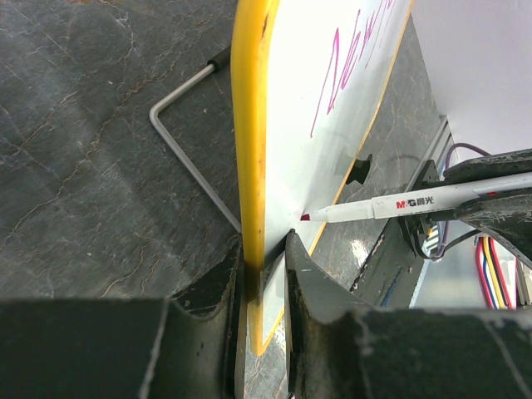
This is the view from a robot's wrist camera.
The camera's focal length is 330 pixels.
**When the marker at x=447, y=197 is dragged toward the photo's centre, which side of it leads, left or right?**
left

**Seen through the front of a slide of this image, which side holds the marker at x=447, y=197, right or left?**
right

